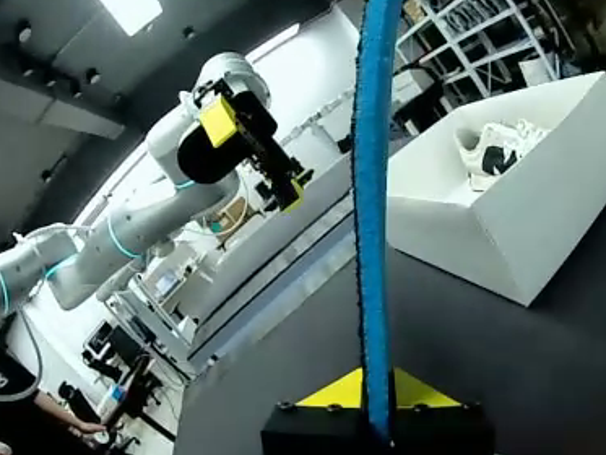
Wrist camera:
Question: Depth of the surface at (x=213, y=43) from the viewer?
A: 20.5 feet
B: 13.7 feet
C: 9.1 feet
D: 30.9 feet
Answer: B: 13.7 feet

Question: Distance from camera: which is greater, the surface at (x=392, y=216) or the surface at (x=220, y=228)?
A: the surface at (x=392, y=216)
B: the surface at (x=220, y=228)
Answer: B: the surface at (x=220, y=228)

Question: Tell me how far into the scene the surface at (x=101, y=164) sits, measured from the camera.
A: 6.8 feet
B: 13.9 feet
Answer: B: 13.9 feet

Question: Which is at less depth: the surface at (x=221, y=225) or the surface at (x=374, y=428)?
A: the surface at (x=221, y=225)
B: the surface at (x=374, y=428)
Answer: B: the surface at (x=374, y=428)

